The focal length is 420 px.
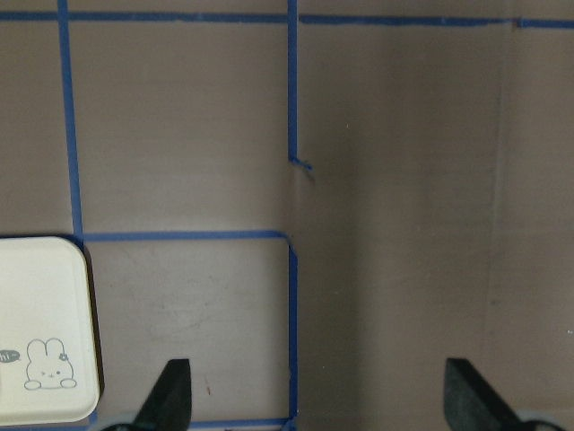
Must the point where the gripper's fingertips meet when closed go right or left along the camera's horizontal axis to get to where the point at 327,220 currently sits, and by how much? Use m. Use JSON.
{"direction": "right", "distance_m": 0.032}

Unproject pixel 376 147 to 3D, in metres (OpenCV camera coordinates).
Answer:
(0.099, -0.079, 0.471)

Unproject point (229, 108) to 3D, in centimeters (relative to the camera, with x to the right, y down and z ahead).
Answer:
(-6.6, -11.9, 45.5)

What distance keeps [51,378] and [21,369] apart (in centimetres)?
3.5

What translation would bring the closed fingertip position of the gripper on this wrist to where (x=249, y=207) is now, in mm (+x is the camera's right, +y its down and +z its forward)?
(-57, -68, 311)

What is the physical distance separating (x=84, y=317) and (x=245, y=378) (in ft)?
0.654

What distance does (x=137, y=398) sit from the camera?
1.629 ft

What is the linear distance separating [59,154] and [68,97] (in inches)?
2.45

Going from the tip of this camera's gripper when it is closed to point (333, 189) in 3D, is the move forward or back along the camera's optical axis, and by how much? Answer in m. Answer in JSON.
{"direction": "forward", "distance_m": 0.315}

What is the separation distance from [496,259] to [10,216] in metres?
0.560

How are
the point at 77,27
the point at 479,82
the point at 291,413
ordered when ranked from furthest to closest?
the point at 291,413
the point at 479,82
the point at 77,27

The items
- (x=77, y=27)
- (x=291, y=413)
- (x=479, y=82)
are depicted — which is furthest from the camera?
(x=291, y=413)

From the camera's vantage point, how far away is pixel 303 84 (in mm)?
457

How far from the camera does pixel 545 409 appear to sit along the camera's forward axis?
535 millimetres

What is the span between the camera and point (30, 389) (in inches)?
19.07

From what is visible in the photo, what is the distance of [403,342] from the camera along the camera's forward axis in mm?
507

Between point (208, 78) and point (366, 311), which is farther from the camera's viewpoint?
point (366, 311)

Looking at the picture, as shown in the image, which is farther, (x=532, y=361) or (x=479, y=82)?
(x=532, y=361)

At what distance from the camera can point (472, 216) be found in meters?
0.490

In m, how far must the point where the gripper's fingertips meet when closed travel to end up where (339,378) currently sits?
0.379

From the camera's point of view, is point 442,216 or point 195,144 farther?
point 442,216

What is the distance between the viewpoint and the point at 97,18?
435 millimetres

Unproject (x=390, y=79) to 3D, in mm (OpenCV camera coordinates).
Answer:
(113, -153, 462)

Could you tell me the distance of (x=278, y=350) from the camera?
0.499 meters

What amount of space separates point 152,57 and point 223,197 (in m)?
0.166

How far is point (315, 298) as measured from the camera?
1.615 ft

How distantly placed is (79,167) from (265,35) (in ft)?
0.811
